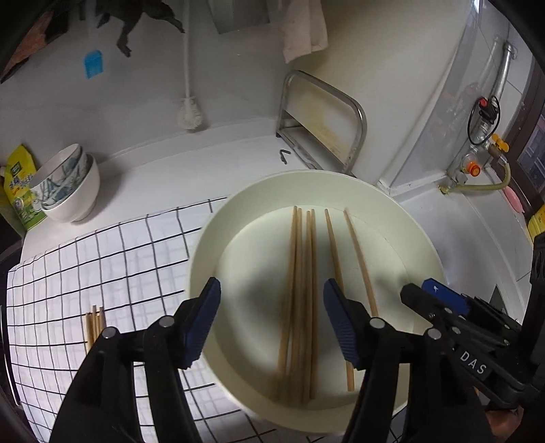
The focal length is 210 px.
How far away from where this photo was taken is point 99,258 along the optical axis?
0.226 m

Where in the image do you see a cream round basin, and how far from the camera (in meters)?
(419,239), 0.228 meters

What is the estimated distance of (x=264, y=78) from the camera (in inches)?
13.03

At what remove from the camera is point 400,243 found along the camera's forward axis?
259 mm

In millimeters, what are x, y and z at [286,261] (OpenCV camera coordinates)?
(18, 38, 244)

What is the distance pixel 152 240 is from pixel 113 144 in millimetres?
227

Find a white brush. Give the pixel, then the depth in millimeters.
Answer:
(189, 109), 307 millimeters

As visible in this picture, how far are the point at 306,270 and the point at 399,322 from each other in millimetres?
142

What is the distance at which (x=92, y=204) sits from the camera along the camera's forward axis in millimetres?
270

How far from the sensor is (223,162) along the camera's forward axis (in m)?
0.373

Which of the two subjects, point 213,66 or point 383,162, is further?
point 213,66

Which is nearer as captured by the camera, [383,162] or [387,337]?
[387,337]

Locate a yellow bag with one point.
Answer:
(19, 184)

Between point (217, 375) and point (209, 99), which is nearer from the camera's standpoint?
point (217, 375)

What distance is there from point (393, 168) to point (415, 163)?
0.171ft

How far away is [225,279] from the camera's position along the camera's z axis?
0.730 feet

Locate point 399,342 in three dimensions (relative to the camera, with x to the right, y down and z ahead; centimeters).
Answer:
(4.8, 4.3, 5.9)

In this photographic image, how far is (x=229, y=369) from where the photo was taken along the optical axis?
156mm

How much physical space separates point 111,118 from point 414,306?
490 millimetres

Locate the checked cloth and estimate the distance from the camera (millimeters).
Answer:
[112, 259], 231 millimeters

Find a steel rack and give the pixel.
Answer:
[324,119]

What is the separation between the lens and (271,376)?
0.169 m

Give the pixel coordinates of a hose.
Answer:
(486, 187)
